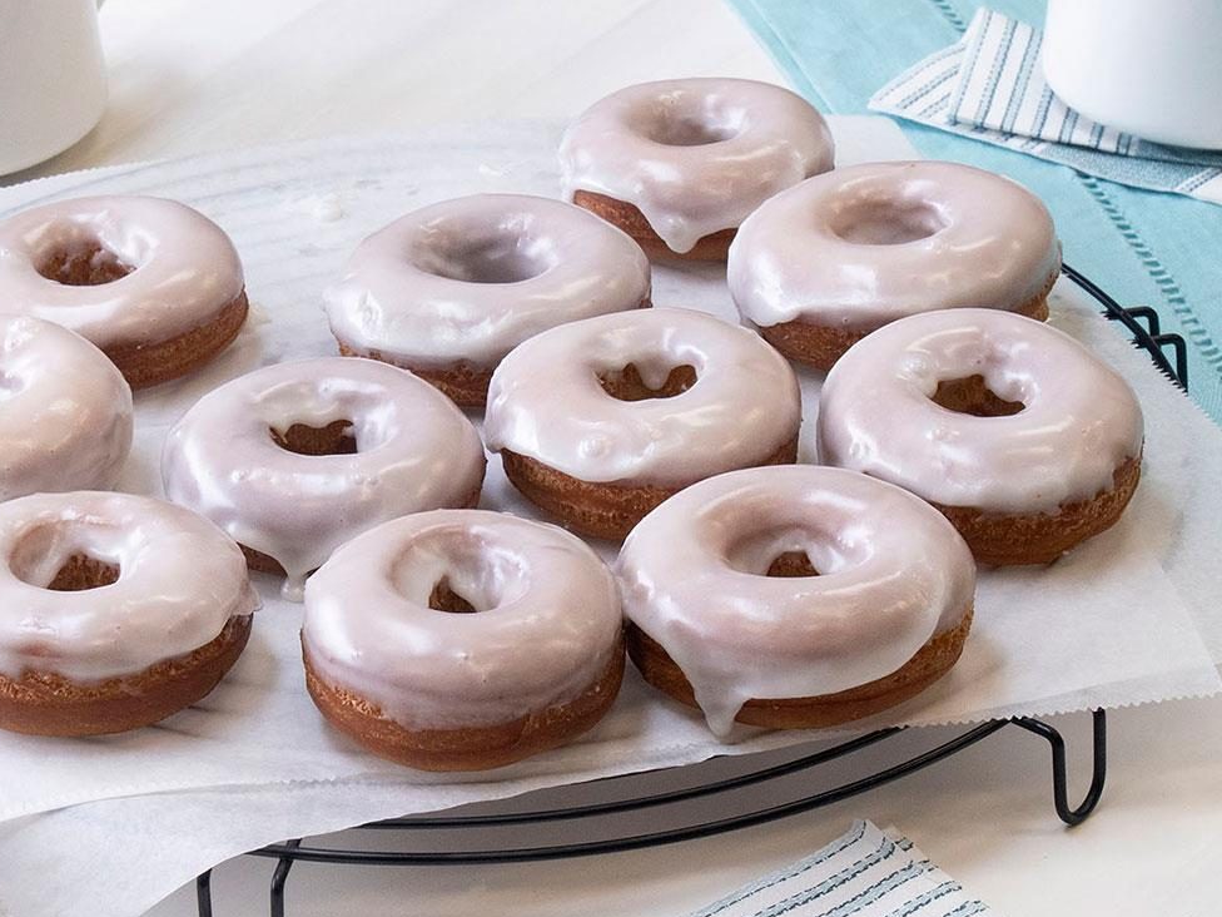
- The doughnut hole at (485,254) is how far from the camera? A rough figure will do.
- 87cm.
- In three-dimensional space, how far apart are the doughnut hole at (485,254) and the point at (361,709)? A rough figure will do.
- 18cm.
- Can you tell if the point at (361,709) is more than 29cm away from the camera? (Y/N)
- Y.
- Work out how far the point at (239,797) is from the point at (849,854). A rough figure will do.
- 13cm.
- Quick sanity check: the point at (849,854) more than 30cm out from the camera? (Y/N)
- Y.
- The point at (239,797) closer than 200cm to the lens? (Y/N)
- Y.
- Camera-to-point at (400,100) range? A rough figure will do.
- 101cm.
